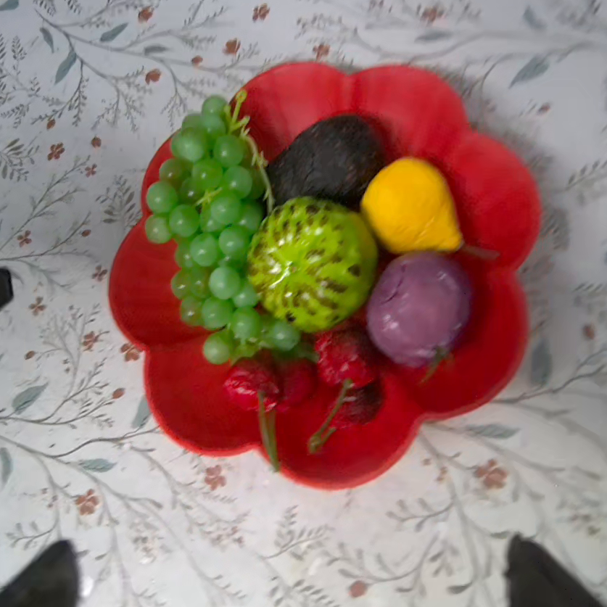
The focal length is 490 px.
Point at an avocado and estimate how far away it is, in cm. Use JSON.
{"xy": [328, 164], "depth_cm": 29.4}
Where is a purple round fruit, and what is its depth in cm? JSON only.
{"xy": [420, 299], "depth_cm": 24.6}
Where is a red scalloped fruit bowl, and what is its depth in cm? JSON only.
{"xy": [410, 104], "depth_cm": 31.3}
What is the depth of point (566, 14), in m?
0.356
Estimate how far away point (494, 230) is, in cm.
28.4
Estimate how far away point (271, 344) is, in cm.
29.5
